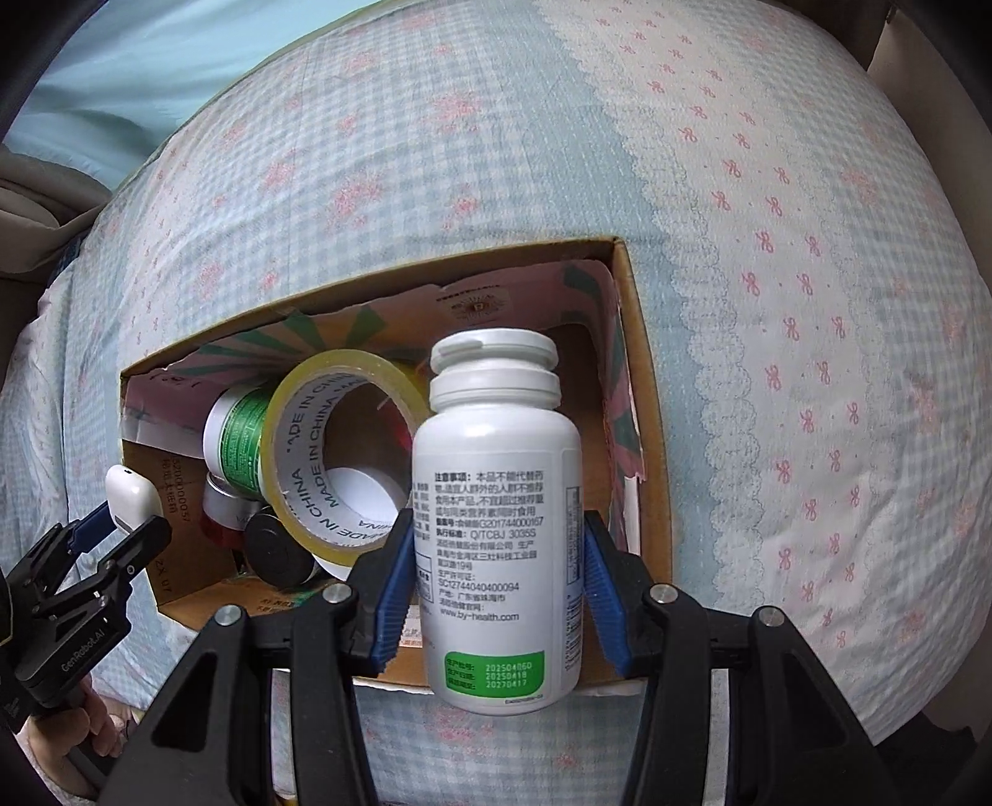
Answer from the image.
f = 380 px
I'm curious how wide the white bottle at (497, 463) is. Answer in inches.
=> 1.7 in
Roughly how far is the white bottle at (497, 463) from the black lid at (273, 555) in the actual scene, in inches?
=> 7.7 in
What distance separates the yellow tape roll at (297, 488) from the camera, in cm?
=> 17.0 cm
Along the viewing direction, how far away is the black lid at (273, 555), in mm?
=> 198 mm
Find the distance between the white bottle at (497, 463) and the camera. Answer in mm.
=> 84 mm
